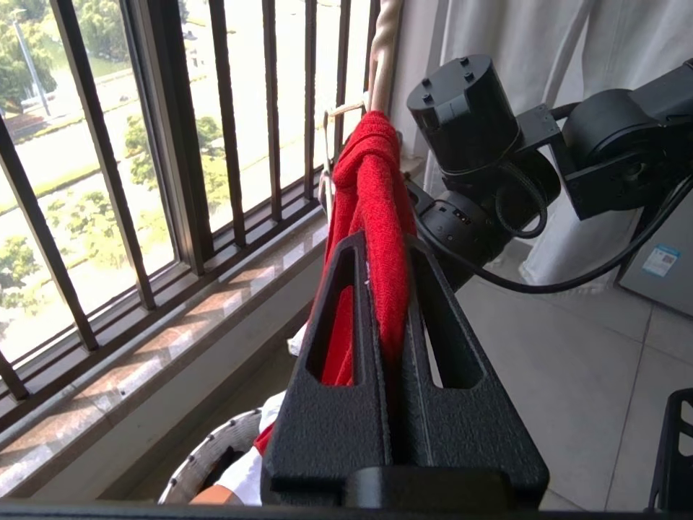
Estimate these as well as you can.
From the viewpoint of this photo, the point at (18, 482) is 73 cm away.
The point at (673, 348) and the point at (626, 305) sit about 19 cm from each other.
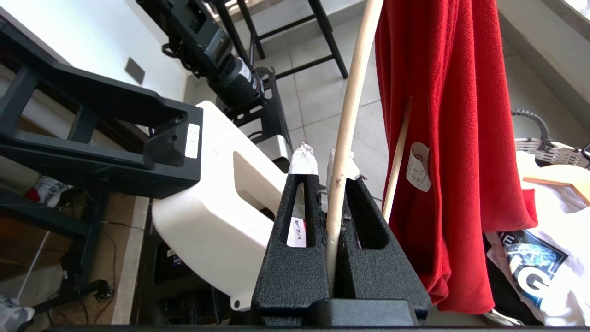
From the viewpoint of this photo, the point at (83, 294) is 111 cm away.
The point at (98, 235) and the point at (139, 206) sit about 20 cm from each other.
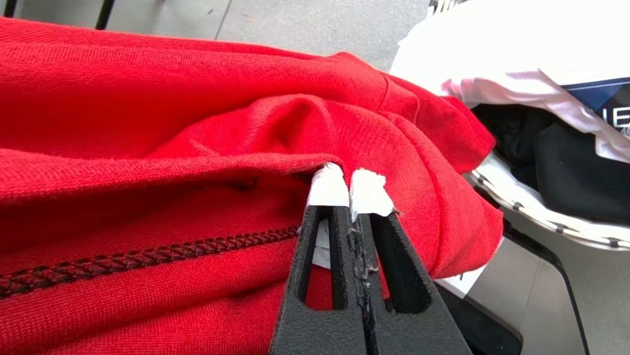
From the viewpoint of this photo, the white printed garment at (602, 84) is 37 cm away.
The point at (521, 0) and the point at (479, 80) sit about 8 cm from each other.
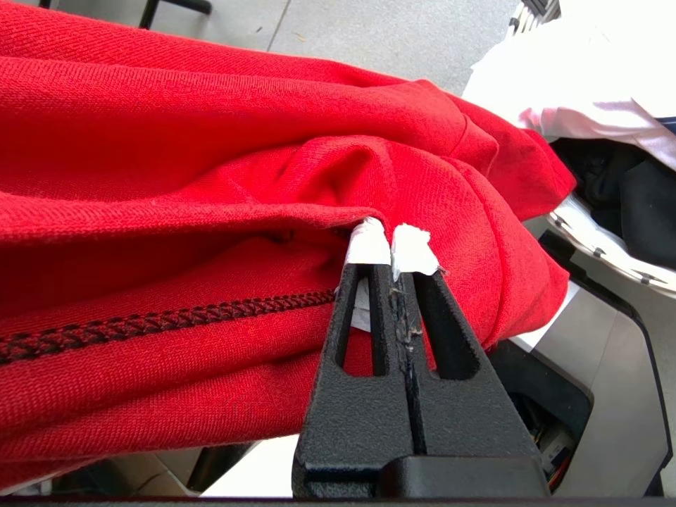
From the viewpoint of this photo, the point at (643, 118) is 37 cm away.
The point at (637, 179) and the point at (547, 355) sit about 23 cm from each other.
